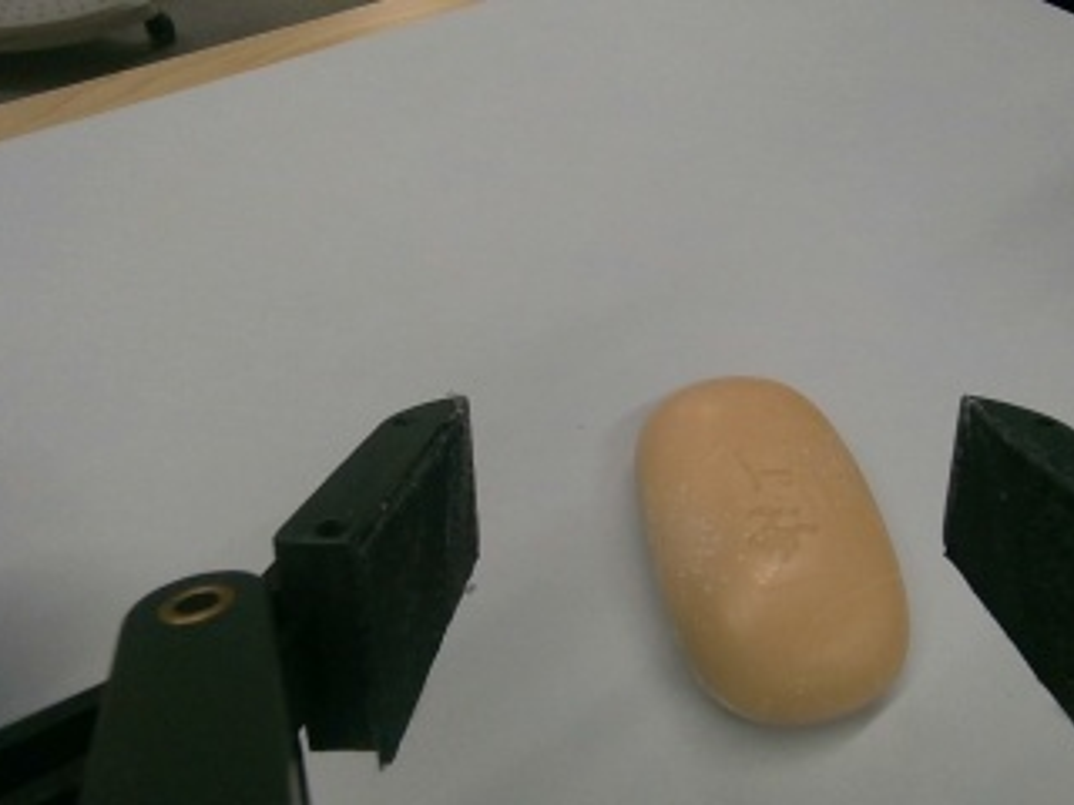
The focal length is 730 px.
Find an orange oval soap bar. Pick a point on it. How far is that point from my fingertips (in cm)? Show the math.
Where the fingertips would meet: at (696, 451), depth ≈ 11.4 cm
Orange oval soap bar: at (770, 545), depth ≈ 16.6 cm
Forward = object depth - fingertip depth = 16.6 - 11.4 = 5.2 cm
Right of the fingertips ≈ 2.1 cm
Down from the fingertips ≈ 2.5 cm
Distance = sqrt(forward^2 + right^2 + down^2) = sqrt(5.2^2 + 2.1^2 + 2.5^2) = 6.1 cm
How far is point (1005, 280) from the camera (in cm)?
25.6
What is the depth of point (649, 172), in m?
0.29
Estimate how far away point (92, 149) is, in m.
0.30
